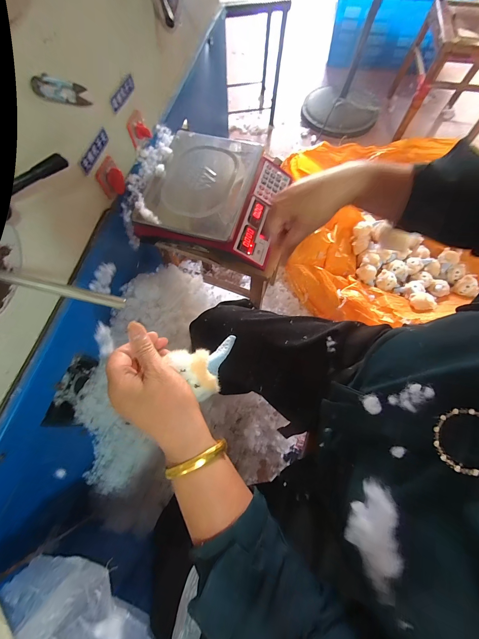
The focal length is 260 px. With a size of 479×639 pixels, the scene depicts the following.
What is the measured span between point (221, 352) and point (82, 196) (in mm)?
423

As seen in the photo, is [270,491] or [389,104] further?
[389,104]

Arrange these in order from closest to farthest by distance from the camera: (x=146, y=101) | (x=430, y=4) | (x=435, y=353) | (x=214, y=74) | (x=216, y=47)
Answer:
(x=435, y=353), (x=146, y=101), (x=216, y=47), (x=214, y=74), (x=430, y=4)

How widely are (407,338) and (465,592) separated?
0.525ft

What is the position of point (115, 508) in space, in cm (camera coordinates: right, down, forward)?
(-32.0, 49.0, 68.4)

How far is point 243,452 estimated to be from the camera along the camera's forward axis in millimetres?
882

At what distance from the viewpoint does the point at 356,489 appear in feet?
0.767

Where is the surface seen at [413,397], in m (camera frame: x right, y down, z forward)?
(0.123, 0.055, 0.187)

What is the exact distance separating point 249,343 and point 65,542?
63.6 centimetres

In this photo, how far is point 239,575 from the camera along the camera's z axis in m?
0.204

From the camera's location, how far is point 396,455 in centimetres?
18.7

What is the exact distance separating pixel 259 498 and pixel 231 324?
257 mm

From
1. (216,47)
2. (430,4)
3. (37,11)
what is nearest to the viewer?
(37,11)

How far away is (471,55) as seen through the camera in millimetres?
1098

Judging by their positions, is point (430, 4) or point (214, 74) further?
point (430, 4)

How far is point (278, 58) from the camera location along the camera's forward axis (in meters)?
1.194

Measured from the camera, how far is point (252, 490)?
0.899 feet

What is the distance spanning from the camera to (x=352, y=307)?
95.4cm

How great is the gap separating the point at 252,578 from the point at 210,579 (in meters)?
0.033

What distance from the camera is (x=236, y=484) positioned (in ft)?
0.825

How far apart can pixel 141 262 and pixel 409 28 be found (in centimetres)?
195.4

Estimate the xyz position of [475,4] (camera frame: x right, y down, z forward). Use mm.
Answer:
(1039, -1384, 1162)

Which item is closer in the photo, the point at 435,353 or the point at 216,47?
the point at 435,353
